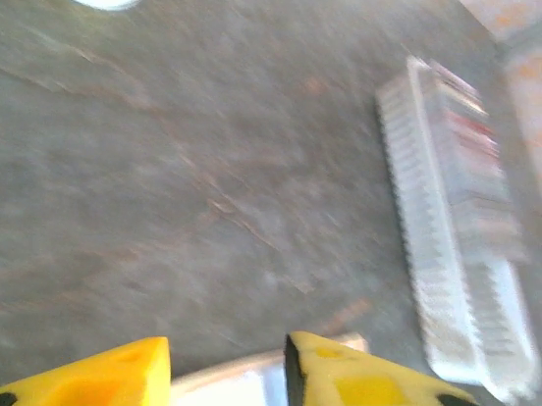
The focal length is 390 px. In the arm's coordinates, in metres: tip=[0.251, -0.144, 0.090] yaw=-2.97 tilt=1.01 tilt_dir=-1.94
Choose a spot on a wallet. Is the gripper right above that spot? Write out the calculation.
Wallet: at (218, 401)
Going straight down, the gripper lands at: (102, 356)
Gap right in the image ≈ 0.051 m
Gap up in the image ≈ -0.019 m
Image right, in the arm's axes = (cos(yaw), sin(yaw)) = (cos(-2.97), sin(-2.97)) = (-0.985, -0.171)
Image up, in the arm's axes = (-sin(yaw), cos(yaw)) = (0.171, -0.985)
Move = gap right × image right + gap up × image up = 0.051 × (-0.985, -0.171) + (-0.019) × (0.171, -0.985) = (-0.053, 0.010) m
Target = tip + move = (0.251, -0.144) + (-0.053, 0.010) = (0.198, -0.134) m
Distance to move = √((-0.053)² + 0.010²) = 0.054 m
Lined up (within 0.02 m)? 0.054 ≥ 0.02, so no
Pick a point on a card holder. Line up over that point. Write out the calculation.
Card holder: at (454, 239)
Going straight down, the gripper lands at: (102, 356)
Gap right in the image ≈ 0.237 m
Gap up in the image ≈ 0.078 m
Image right, in the arm's axes = (cos(yaw), sin(yaw)) = (cos(-2.97), sin(-2.97)) = (-0.985, -0.171)
Image up, in the arm's axes = (-sin(yaw), cos(yaw)) = (0.171, -0.985)
Move = gap right × image right + gap up × image up = 0.237 × (-0.985, -0.171) + 0.078 × (0.171, -0.985) = (-0.220, -0.117) m
Target = tip + move = (0.251, -0.144) + (-0.220, -0.117) = (0.031, -0.261) m
Distance to move = √((-0.220)² + (-0.117)²) = 0.249 m
Lined up to begin with (within 0.02 m)? 0.249 ≥ 0.02, so no
